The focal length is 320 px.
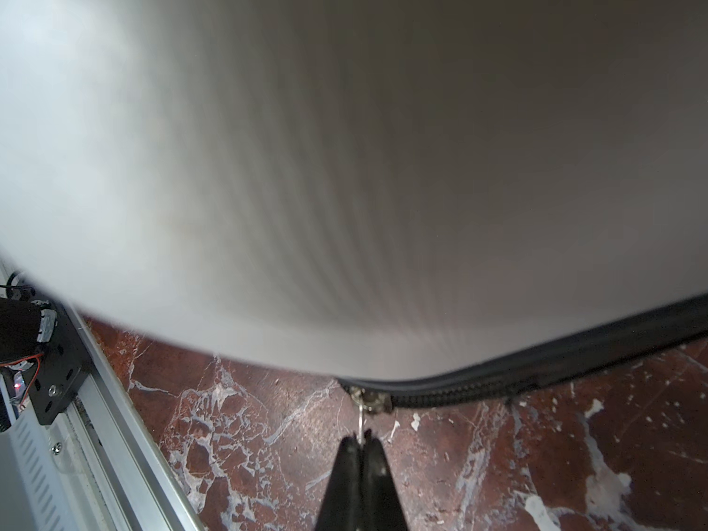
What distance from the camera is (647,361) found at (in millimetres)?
156

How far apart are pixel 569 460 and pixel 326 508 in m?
0.15

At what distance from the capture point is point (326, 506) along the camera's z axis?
66 mm

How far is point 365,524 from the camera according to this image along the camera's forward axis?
0.212ft

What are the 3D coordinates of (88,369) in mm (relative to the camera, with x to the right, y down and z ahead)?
(-266, 98, 319)

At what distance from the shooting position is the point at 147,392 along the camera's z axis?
28.2 cm

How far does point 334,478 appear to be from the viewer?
74 mm

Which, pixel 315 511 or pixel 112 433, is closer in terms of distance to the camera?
pixel 315 511

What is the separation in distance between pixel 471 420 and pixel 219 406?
18.6 centimetres

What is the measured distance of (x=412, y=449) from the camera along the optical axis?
186 millimetres

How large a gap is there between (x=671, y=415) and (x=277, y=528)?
0.23m

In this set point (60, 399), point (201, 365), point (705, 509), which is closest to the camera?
point (705, 509)

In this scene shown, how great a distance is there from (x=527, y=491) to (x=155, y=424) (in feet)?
0.92

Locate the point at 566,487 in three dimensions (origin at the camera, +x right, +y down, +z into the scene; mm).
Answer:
(105, 102, 155)

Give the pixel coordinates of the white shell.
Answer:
(356, 179)

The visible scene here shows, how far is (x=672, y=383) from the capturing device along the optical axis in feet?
0.49

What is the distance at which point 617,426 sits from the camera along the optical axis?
15.4 cm

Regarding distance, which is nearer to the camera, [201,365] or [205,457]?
[205,457]
